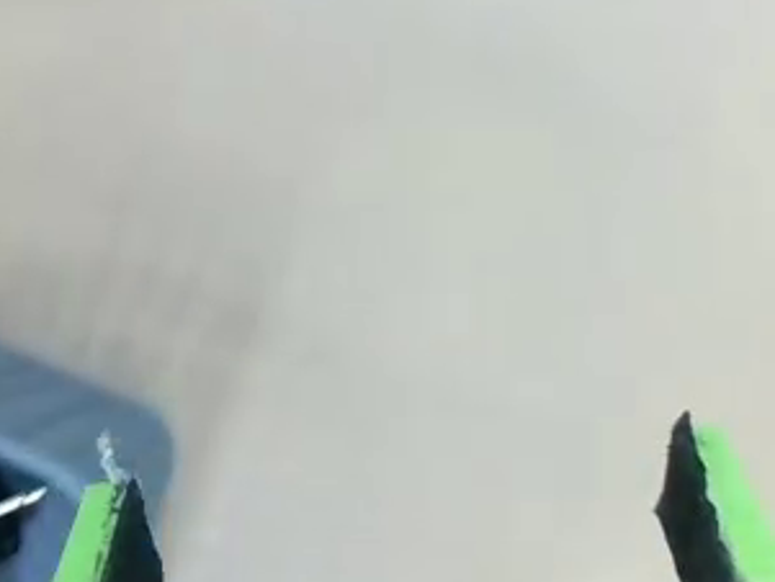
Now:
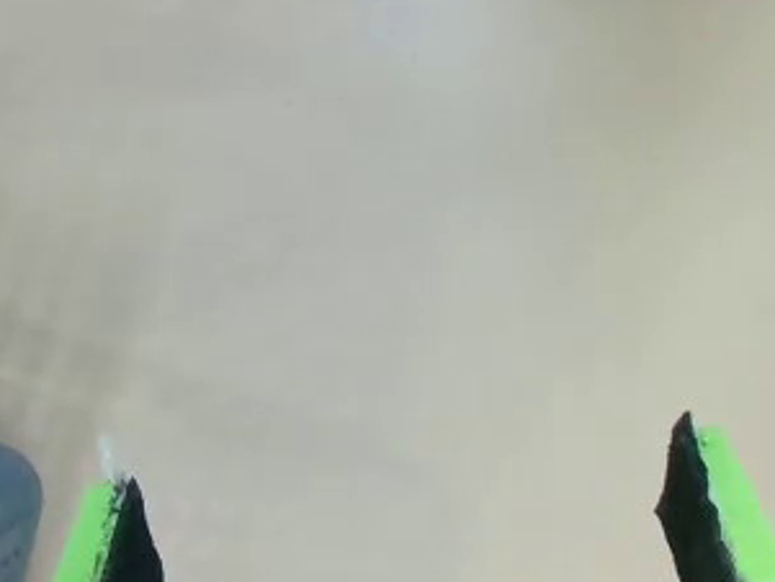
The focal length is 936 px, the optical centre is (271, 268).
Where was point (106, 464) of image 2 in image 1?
[249, 426]
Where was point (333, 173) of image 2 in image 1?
[492, 140]
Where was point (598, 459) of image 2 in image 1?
[729, 432]
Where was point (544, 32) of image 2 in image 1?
[698, 11]
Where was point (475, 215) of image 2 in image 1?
[627, 188]
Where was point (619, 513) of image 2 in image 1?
hidden
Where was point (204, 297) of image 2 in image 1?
[358, 259]
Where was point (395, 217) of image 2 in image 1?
[551, 187]
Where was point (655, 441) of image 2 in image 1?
out of view
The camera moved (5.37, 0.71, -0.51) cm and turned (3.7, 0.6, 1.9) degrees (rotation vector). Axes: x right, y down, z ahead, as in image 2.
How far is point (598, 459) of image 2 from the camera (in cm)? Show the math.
Match in image 1: (729, 432)
Lens distortion: too large to triangulate
Depth by eye ≈ 33.1 cm
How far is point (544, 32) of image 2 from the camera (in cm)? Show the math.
Match in image 1: (698, 11)
Lens distortion: too large to triangulate
Depth by eye ≈ 33.6 cm
